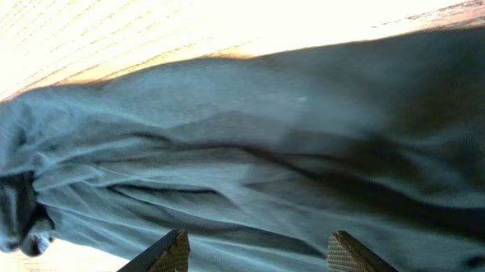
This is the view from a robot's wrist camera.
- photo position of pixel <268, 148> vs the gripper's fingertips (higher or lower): higher
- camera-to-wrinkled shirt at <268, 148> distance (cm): 15.2
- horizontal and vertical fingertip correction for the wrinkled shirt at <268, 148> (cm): right: 0.6; up: 0.7
